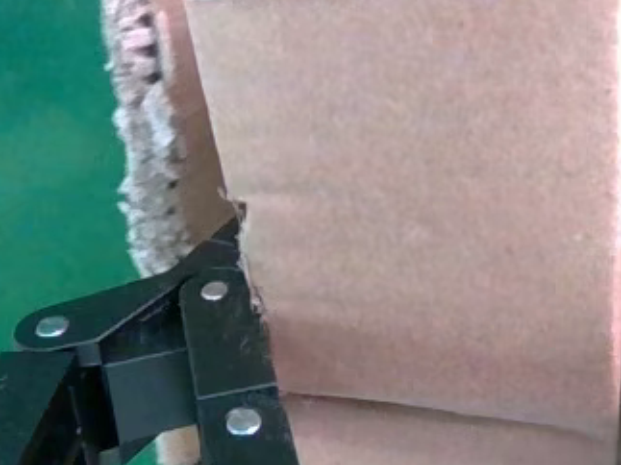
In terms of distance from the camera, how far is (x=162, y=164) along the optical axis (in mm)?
229

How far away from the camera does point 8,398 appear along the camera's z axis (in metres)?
0.109

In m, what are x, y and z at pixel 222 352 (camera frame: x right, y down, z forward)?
(-0.012, 0.016, 0.115)

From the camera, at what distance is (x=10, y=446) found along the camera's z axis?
0.331ft

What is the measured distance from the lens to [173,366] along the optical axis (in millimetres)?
127

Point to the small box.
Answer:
(429, 181)

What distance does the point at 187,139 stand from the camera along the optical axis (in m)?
0.233

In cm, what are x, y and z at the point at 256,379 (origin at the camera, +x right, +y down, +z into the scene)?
(-0.7, 1.9, 10.9)

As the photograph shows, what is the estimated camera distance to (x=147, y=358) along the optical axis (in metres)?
0.125

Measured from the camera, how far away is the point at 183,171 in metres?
0.234

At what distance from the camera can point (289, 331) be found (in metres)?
0.135
